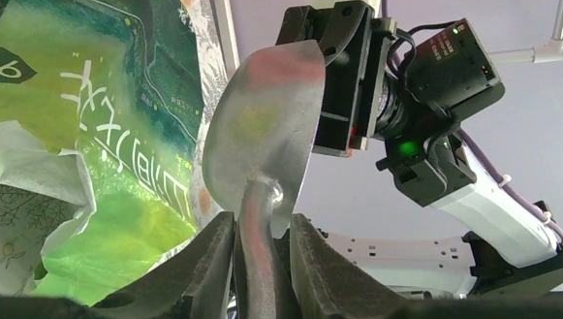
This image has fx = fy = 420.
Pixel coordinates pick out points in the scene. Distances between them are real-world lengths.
point-to-point distance point (294, 102)–point (219, 56): 59.7cm
point-to-point distance point (263, 248)–the green bag seen at (97, 92): 16.7cm
point-to-point distance point (501, 109)–point (547, 148): 12.1cm
point-to-point distance point (383, 79)–point (160, 271): 23.8cm
camera range to the green bag seen at (97, 92): 23.7cm
